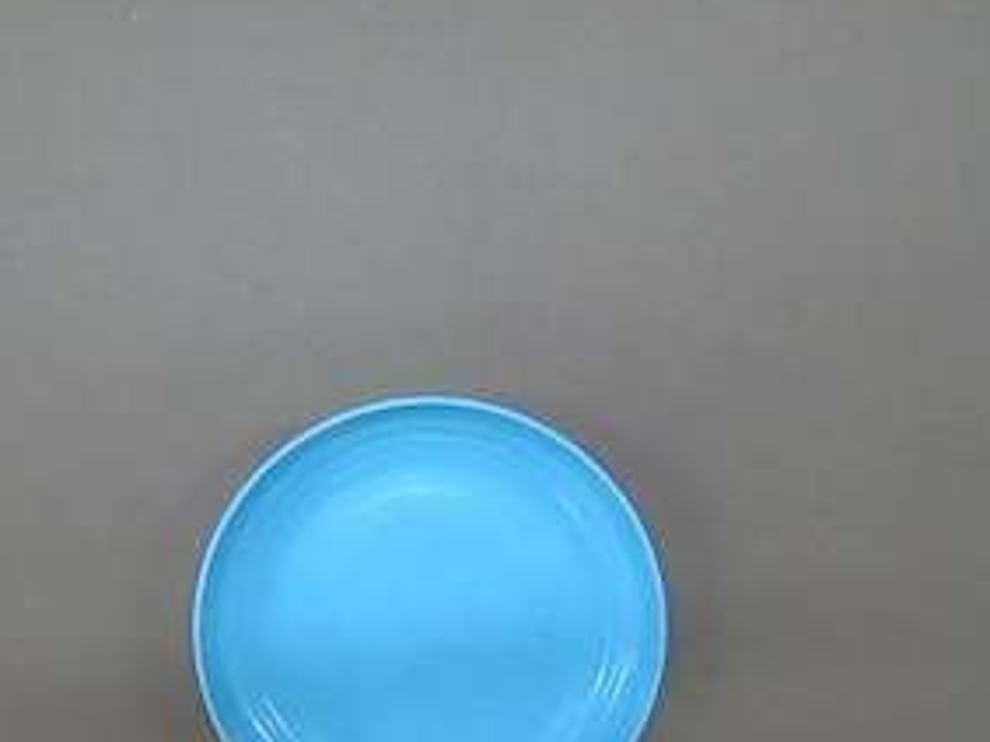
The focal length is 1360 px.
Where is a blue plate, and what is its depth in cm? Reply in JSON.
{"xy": [432, 603], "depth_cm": 58.1}
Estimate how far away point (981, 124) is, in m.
0.567
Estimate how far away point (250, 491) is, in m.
0.555
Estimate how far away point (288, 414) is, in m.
0.576
